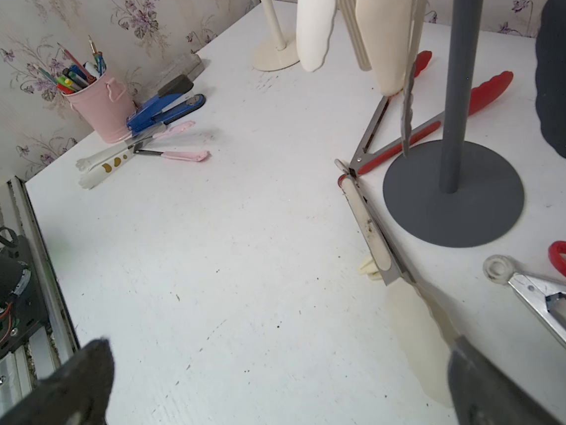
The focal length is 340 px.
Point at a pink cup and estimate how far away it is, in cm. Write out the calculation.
Pixel: (103, 102)
Endpoints: (87, 122), (128, 93)
Size in the image = sqrt((128 - 87)**2 + (122 - 93)**2) = 50 px
True size ~ 9.1 cm
Distance = focal length * true size / size in the image = 340 * 9.1 / 50 = 61.9 cm
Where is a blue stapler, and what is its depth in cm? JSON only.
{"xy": [152, 114], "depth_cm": 64.2}
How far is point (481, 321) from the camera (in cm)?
29.0
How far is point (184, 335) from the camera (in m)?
0.367
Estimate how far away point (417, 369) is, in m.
0.266
